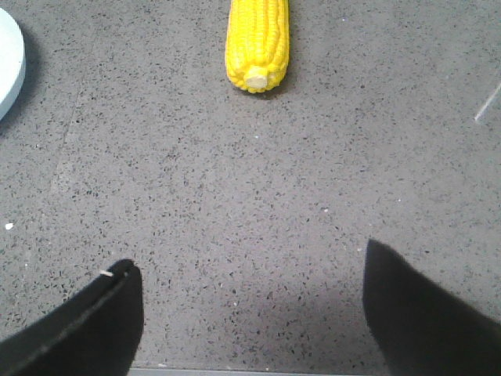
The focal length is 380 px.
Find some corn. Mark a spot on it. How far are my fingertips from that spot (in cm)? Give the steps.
Where the fingertips would meet: at (257, 284), depth: about 11.7 cm
Corn: at (256, 56), depth: about 28.7 cm
Ahead = object depth - fingertip depth = 28.7 - 11.7 = 17.0 cm
Right of the fingertips: about 0.3 cm
Down from the fingertips: about -12.3 cm
Distance = sqrt(ahead^2 + right^2 + down^2) = sqrt(17.0^2 + 0.3^2 + (-12.3)^2) = 21.0 cm
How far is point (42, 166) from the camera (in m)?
0.289
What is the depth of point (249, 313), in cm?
24.0
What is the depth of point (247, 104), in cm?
31.7
